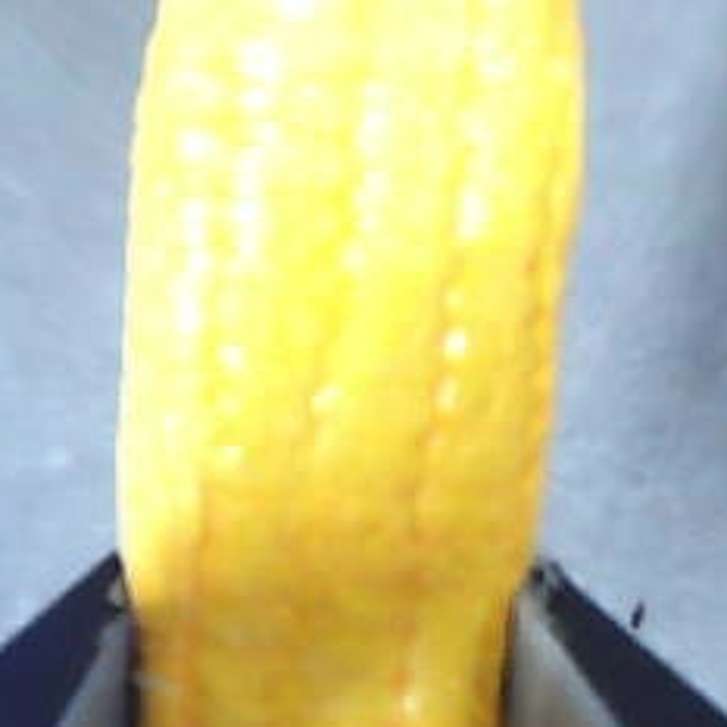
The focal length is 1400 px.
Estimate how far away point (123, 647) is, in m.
0.11
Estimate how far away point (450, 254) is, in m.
0.11
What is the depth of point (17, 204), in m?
0.30
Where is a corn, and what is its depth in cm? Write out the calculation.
Location: (347, 288)
Opposite edges: (122, 323), (555, 347)
Size in the image = √((555 - 122)² + (347 - 323)²) = 434 px
Real size ≈ 3.6 cm
Distance from the camera = focal length · real size / size in the image = 1400 · 3.6 / 434 = 11.6 cm
